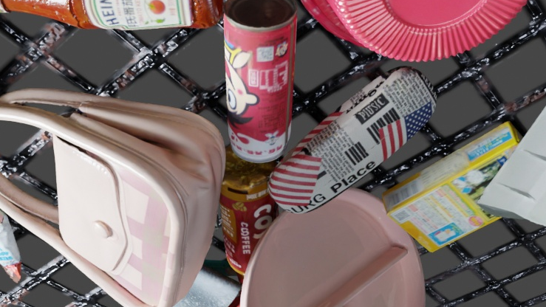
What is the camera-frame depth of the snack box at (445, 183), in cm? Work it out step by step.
Opposite edges: (388, 215), (520, 138)
Physical size across the view ≈ 14.7 cm
Size in pixels = √((520 - 388)² + (215 - 138)²) = 153 px
Focal length ≈ 680 px
Distance from the camera = focal length × physical size / size in pixels = 680 × 14.7 / 153 = 65.3 cm
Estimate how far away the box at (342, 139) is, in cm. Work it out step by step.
Opposite edges: (276, 203), (429, 81)
Physical size across the view ≈ 16.7 cm
Size in pixels = √((429 - 276)² + (203 - 81)²) = 196 px
Distance from the camera = focal length × physical size / size in pixels = 680 × 16.7 / 196 = 57.9 cm
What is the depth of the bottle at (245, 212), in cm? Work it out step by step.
Opposite edges: (241, 158), (241, 278)
Physical size across the view ≈ 11.7 cm
Size in pixels = 278 - 158 = 120 px
Distance from the camera = focal length × physical size / size in pixels = 680 × 11.7 / 120 = 66.3 cm
